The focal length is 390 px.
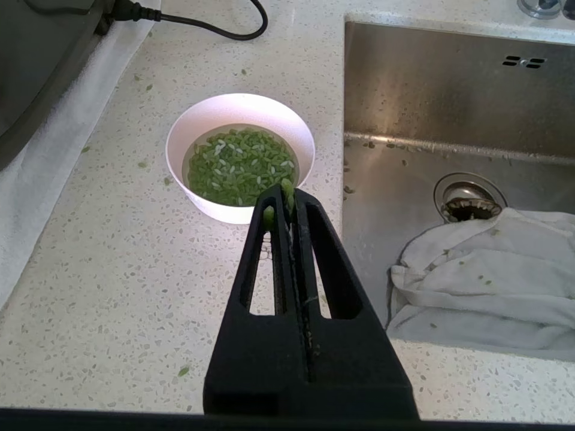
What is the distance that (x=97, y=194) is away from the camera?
1.105ft

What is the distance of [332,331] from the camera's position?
7.7 centimetres

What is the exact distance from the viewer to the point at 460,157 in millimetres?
629

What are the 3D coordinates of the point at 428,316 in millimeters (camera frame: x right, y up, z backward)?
(178, -129, -504)

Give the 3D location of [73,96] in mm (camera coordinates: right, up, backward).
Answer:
(-216, 120, -367)

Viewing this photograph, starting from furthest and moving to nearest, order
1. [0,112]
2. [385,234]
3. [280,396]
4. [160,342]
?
[385,234] → [160,342] → [0,112] → [280,396]

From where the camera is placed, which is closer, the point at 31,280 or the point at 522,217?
the point at 31,280

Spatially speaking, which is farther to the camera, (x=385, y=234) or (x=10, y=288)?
(x=385, y=234)

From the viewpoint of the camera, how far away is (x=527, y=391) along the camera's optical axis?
0.289m

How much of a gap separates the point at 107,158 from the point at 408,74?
0.401 meters

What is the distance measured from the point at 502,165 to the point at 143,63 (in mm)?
551

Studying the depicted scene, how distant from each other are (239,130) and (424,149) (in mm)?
398

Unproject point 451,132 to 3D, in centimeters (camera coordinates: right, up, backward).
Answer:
(25.0, 12.7, -61.0)

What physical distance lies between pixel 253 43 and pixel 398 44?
0.618ft

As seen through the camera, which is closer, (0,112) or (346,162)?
(0,112)

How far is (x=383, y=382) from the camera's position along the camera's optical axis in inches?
2.65

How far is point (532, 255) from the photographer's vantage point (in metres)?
0.553

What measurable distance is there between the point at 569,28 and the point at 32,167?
61.6cm

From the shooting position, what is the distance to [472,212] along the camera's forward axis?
588 millimetres

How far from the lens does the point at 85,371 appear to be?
0.271 m

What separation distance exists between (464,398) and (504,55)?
427 mm

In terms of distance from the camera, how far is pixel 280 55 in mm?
428

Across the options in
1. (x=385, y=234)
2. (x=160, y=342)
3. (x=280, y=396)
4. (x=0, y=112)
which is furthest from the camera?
(x=385, y=234)
